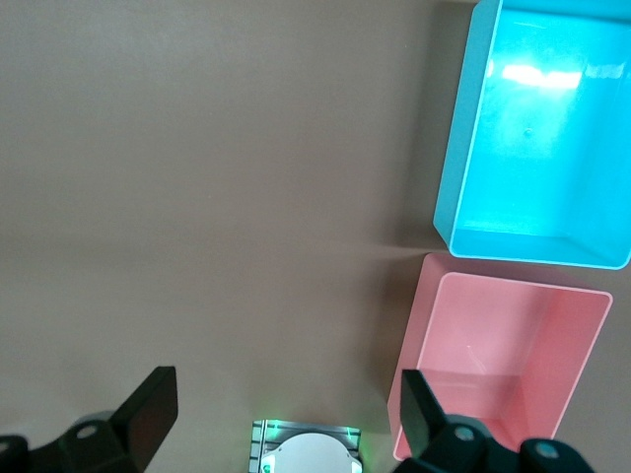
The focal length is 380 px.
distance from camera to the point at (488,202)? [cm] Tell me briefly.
From where the picture was taken, the point at (488,202) is about 54.6 cm away.
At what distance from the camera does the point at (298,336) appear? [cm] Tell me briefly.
Along the camera's viewing axis, the point at (298,336) is 59.8 cm out.
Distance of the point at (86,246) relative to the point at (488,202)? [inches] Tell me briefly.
Measured in 3D, the distance from the point at (488,202) to the point at (86,246) is 22.8 in.
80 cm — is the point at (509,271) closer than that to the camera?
yep
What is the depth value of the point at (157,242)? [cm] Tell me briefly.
The distance between the lens and the point at (157,242) is 54.3 cm.
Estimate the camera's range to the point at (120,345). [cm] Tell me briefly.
In this image, the depth of the point at (120,345) is roughly 59.2 cm.
